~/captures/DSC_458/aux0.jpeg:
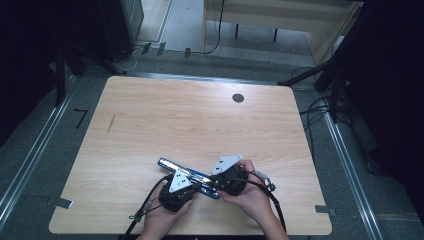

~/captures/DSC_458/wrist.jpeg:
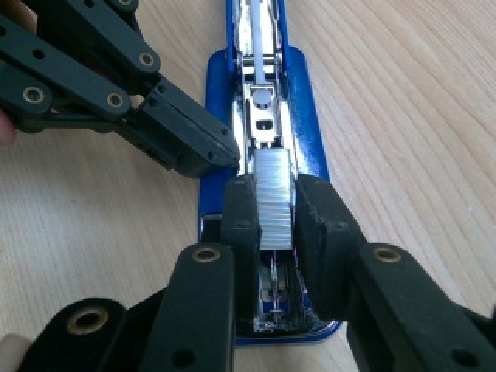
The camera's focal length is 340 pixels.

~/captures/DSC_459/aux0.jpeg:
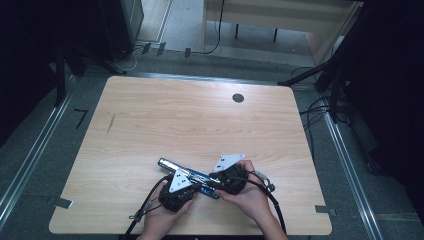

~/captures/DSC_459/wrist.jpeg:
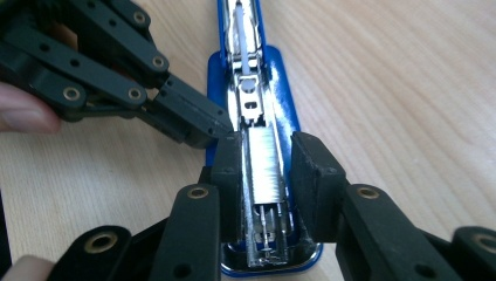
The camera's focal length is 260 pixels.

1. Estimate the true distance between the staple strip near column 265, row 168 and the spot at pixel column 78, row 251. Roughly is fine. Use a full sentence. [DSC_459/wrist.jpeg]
Taking depth into account, the staple strip near column 265, row 168 and the spot at pixel column 78, row 251 are 6 cm apart.
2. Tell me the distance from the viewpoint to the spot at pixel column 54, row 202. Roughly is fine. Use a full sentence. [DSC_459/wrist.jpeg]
The distance between the camera and the spot at pixel column 54, row 202 comes out to 15 cm.
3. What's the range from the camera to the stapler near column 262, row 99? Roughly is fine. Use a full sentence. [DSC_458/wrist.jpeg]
The image puts the stapler near column 262, row 99 at a depth of 13 cm.
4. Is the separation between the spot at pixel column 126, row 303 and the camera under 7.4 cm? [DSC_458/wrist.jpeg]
no
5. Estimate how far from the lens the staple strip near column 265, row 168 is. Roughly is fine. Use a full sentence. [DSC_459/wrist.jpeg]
From the look of it, the staple strip near column 265, row 168 is 10 cm from the camera.
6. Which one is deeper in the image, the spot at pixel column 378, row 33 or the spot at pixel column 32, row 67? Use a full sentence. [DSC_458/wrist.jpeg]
For the spot at pixel column 32, row 67 versus the spot at pixel column 378, row 33, the deeper object is the spot at pixel column 378, row 33.
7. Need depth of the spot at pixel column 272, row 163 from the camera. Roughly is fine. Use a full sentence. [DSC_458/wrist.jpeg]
From the look of it, the spot at pixel column 272, row 163 is 10 cm from the camera.
